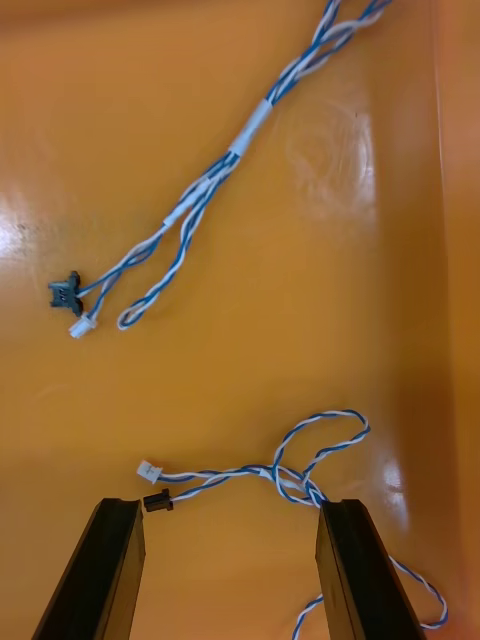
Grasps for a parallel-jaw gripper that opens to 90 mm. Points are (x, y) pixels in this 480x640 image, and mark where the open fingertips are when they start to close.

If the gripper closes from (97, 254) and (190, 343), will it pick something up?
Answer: Yes

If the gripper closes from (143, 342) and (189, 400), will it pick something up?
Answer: No

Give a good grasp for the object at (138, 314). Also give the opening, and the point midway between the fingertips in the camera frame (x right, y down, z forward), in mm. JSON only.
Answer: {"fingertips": [[110, 278], [164, 337]], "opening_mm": 28, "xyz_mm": [-33, -4, 139]}

